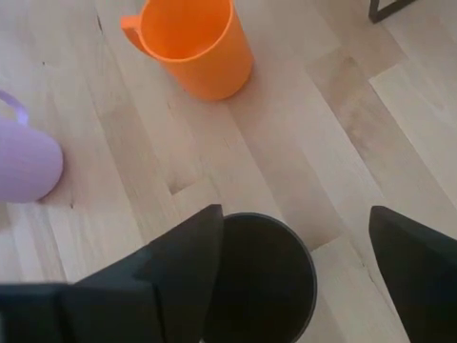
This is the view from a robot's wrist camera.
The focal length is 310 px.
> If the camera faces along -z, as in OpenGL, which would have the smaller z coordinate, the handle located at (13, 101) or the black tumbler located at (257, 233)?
the handle
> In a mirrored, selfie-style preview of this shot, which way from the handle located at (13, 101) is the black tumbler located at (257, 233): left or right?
left
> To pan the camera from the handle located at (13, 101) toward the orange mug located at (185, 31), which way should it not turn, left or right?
left
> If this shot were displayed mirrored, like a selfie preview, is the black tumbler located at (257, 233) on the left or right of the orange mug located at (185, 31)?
left
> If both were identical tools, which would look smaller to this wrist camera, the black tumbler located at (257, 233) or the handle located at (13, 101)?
the handle
